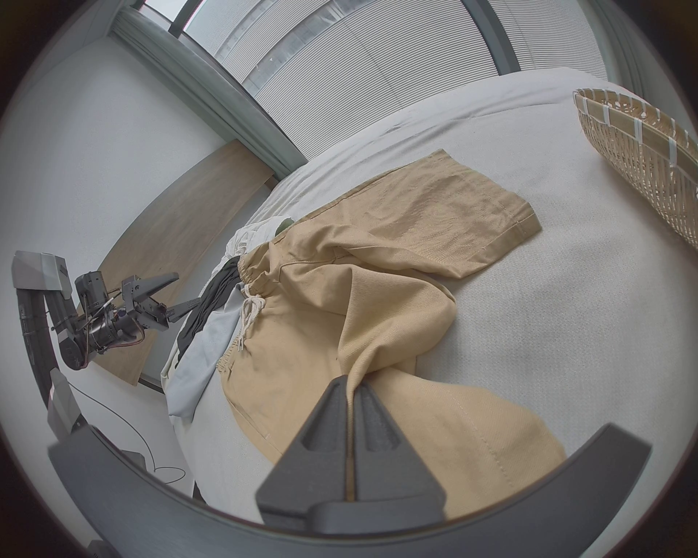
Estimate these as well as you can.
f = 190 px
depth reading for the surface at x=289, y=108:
910 mm
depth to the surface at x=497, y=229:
127 mm
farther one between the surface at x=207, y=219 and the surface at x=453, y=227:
the surface at x=207, y=219
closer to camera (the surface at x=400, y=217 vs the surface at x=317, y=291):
the surface at x=317, y=291
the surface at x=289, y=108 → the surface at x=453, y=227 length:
1357 mm
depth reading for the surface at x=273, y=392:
182 mm
